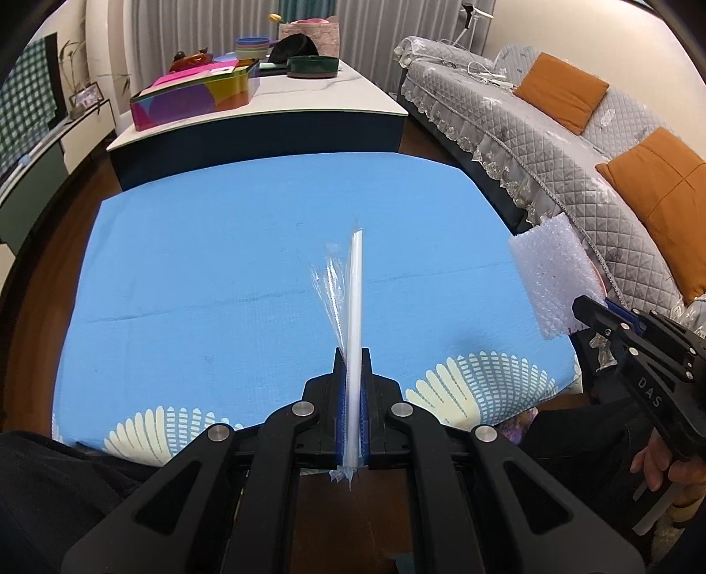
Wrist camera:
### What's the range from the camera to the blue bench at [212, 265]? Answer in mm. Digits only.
298

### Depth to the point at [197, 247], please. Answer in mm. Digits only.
311

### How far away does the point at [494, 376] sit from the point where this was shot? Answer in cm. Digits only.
25

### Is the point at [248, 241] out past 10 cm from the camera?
Yes

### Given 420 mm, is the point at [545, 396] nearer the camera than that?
Yes

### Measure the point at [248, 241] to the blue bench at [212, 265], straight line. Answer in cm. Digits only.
6

